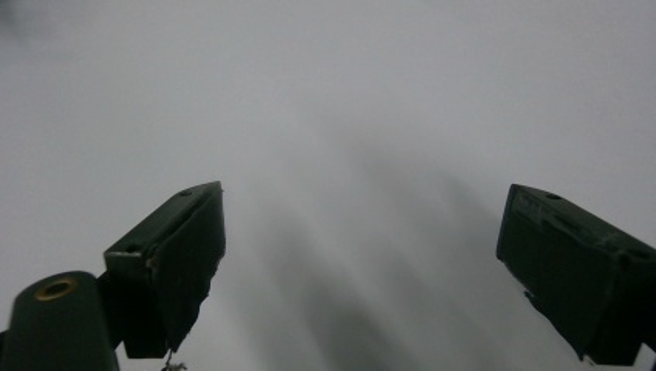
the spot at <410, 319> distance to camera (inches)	5.1
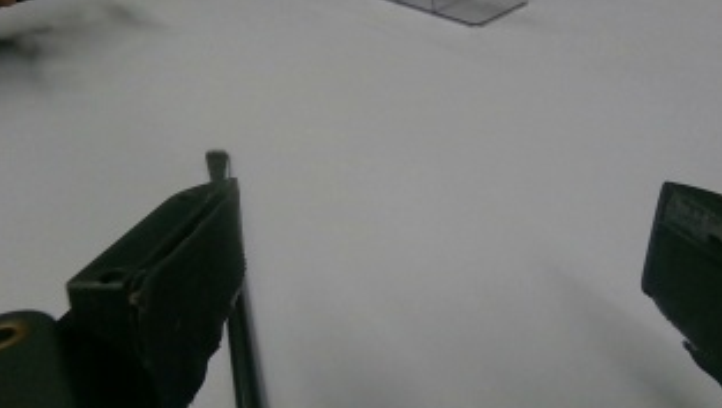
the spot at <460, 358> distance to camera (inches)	6.2
